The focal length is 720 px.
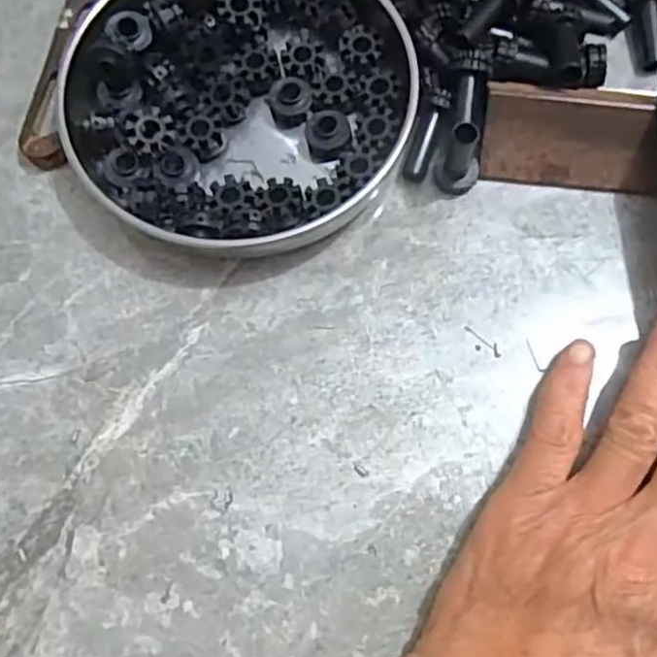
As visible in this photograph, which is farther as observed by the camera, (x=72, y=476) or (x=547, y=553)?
(x=72, y=476)

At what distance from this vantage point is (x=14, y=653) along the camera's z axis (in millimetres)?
253

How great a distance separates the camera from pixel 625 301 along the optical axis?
27.6 centimetres

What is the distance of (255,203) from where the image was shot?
0.28m

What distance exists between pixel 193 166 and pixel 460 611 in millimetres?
194

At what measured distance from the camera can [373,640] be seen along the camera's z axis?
248 millimetres

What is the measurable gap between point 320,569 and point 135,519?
0.07 meters

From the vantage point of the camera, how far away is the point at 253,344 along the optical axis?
0.28 m

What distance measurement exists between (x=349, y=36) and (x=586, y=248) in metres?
0.14

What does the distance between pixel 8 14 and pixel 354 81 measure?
0.555 ft

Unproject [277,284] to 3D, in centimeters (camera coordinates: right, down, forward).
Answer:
(-2.0, -1.7, 28.5)

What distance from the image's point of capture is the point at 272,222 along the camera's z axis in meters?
0.28

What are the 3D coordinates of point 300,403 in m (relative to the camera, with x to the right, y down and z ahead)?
(-0.010, 0.028, 0.272)

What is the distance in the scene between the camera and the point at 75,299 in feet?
0.95

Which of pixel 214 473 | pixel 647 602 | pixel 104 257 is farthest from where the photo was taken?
pixel 104 257

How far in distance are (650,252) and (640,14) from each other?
11.2 centimetres

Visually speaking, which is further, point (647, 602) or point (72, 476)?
point (72, 476)

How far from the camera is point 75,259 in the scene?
0.962 feet

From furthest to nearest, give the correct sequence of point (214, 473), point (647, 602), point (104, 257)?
point (104, 257)
point (214, 473)
point (647, 602)

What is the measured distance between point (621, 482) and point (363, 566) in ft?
0.30

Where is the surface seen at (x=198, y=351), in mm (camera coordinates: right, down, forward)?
(-50, 9, 278)

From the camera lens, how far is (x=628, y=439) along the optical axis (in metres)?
0.24

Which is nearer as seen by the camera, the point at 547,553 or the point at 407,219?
the point at 547,553
